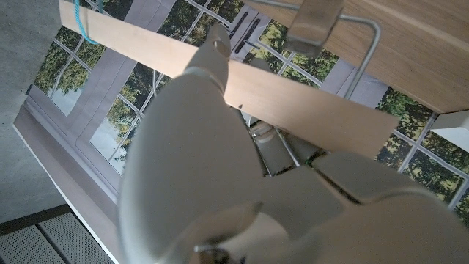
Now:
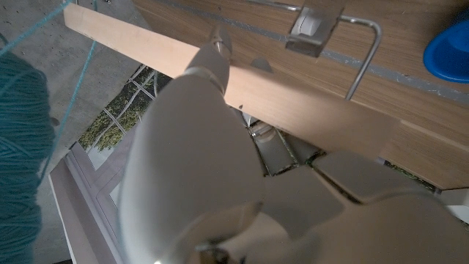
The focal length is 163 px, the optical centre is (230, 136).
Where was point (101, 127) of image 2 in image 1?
[58, 65]
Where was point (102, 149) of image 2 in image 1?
[68, 91]
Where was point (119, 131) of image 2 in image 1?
[82, 68]
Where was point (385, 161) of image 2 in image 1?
[388, 87]
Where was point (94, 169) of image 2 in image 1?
[64, 114]
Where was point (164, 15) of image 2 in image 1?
out of view
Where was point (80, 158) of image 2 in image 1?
[43, 103]
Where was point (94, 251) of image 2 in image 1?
[89, 195]
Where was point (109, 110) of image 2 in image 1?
[62, 41]
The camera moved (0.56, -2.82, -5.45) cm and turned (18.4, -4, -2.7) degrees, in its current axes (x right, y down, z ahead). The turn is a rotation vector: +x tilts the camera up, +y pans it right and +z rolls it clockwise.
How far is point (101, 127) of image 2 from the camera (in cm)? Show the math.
Same point in image 1: (58, 65)
Lens distortion: small, but non-square pixels can throw off triangulation
Depth by eye ≈ 83.0 cm
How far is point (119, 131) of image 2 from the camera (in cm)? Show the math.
Same point in image 1: (82, 68)
Lens distortion: small, but non-square pixels can throw off triangulation
Depth by eye ≈ 78.6 cm
